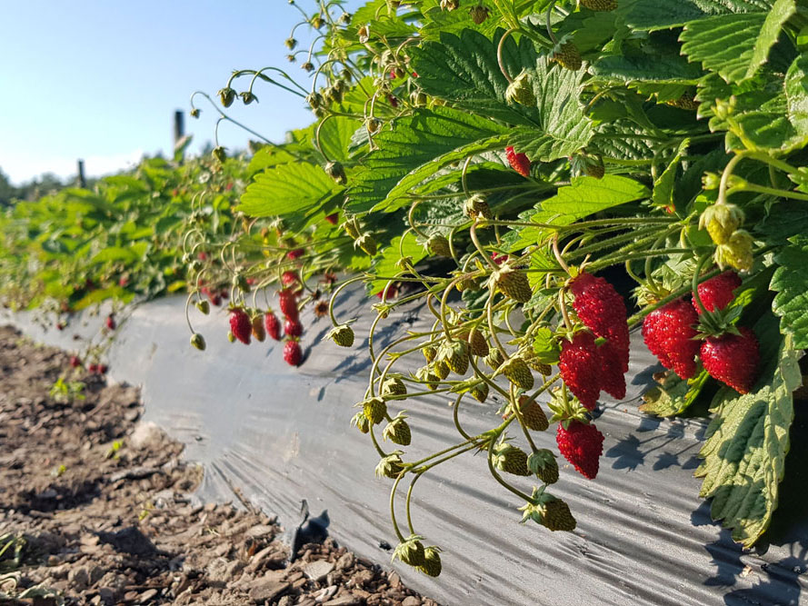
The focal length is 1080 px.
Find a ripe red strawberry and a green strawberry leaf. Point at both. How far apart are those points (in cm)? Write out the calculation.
Ripe red strawberry: at (603, 312), depth: about 25.9 cm
Green strawberry leaf: at (752, 442), depth: about 28.8 cm
Gap in the image plane: about 5.7 cm
Depth gap = 28.8 - 25.9 = 2.9 cm
Straight-line distance = sqrt(gap in the image plane^2 + depth gap^2) = sqrt(5.7^2 + 2.9^2) = 6.4 cm
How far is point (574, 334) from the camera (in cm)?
26.6
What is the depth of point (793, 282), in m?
0.269
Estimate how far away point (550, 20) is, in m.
0.353
